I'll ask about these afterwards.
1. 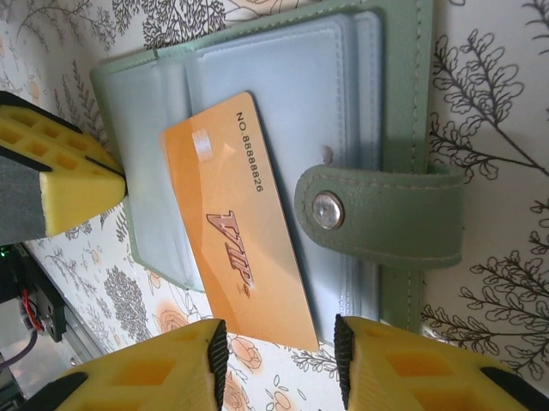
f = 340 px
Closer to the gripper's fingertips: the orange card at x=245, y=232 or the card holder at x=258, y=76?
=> The orange card
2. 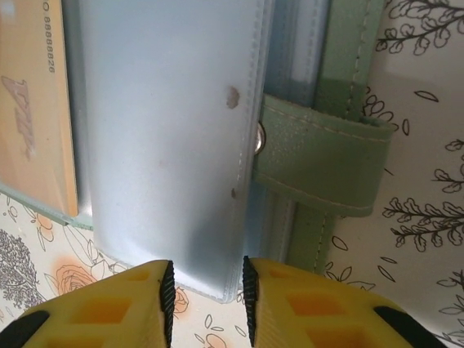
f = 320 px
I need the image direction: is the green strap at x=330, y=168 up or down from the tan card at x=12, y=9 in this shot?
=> Down
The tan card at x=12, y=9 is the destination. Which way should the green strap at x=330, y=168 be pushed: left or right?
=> Left
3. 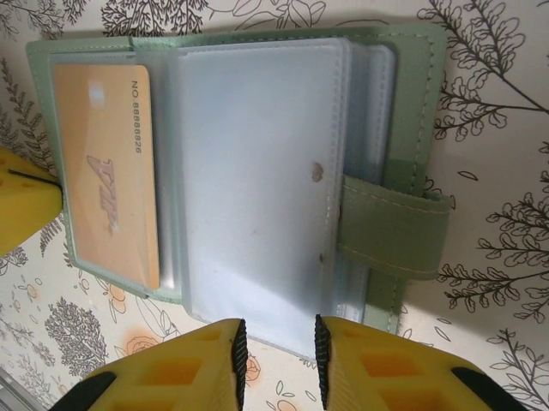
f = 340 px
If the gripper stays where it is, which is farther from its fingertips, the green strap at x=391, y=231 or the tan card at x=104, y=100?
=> The tan card
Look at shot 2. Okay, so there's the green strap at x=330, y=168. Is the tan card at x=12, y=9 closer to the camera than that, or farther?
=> Farther
